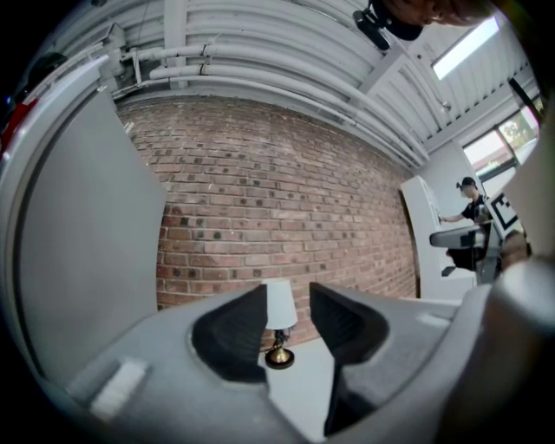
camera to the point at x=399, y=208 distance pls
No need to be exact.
119 cm.
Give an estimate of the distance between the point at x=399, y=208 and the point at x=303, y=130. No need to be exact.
131 cm.
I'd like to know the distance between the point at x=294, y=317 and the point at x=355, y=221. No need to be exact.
74 cm.
